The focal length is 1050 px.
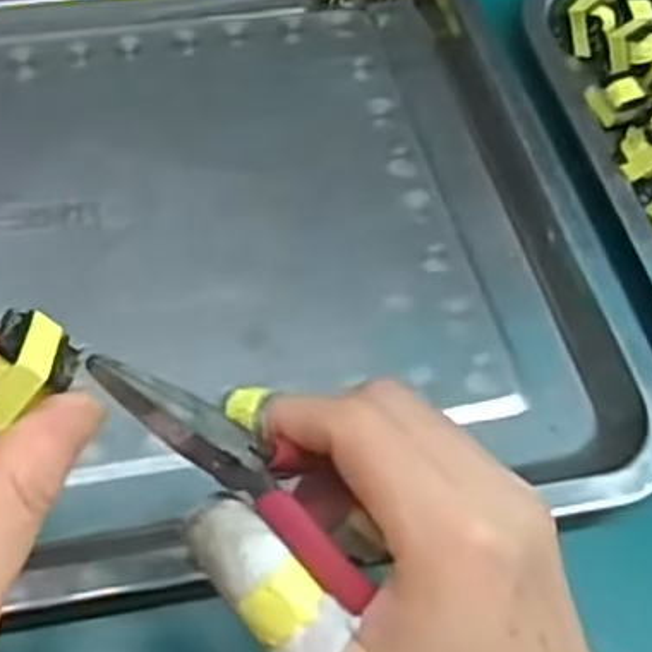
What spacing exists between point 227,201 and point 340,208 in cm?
4.8

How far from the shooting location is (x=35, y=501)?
237 millimetres

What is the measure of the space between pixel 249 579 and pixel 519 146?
255 mm

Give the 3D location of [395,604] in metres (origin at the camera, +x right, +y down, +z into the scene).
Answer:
(0.015, 0.064, 0.270)

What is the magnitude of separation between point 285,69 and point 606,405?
19.4cm

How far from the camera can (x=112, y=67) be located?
45.9 cm

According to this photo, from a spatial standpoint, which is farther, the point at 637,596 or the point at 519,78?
the point at 519,78

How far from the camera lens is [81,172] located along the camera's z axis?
0.431 m

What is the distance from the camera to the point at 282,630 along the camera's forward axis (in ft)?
0.883

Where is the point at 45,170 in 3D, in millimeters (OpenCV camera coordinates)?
(-117, -64, 427)

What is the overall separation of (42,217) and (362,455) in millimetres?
200

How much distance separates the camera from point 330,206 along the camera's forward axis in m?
0.451

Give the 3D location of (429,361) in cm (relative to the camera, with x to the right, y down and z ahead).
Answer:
(3.8, 1.2, 42.2)

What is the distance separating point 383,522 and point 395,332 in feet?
0.532

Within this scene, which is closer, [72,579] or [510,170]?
[72,579]

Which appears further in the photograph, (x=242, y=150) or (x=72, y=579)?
(x=242, y=150)

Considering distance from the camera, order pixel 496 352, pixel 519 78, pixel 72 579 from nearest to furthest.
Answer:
pixel 72 579, pixel 496 352, pixel 519 78

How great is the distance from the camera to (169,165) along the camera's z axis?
1.455 feet

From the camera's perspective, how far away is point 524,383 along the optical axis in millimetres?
428

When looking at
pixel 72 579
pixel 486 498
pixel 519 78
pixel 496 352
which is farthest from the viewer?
pixel 519 78

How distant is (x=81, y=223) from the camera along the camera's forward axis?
0.420 meters

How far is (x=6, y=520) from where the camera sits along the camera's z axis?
0.232 metres

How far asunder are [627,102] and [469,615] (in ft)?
0.939
